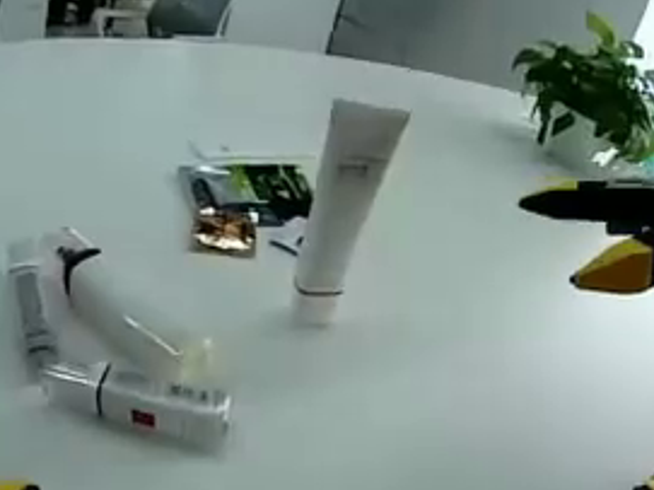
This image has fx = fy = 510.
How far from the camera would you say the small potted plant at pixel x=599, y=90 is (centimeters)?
approx. 95.6 cm
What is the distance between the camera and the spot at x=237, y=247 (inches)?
approx. 18.7 in
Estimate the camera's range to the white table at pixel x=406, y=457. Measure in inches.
approx. 13.0 in
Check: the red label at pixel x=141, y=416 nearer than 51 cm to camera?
yes
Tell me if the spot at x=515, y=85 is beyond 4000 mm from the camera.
no
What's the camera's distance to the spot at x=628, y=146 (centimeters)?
approx. 101.0 cm
